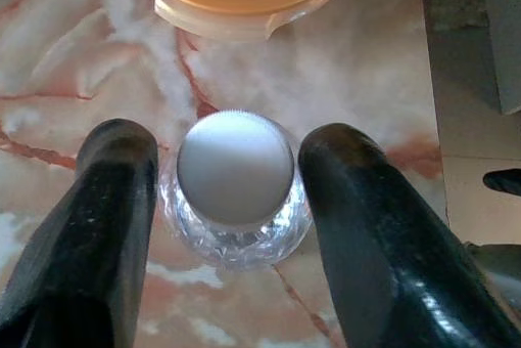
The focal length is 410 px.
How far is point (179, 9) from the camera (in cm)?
21.7
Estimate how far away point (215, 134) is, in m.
0.103
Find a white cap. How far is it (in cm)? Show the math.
Position in the image: (235, 158)
Endpoints: (213, 222), (256, 114)
Apparent size = sqrt((256 - 213)**2 + (222 - 114)**2) = 116 px
Actual size ~ 2.8 cm
Distance from the camera = focal length * actual size / apparent size = 410 * 2.8 / 116 = 9.9 cm
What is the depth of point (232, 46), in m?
0.268
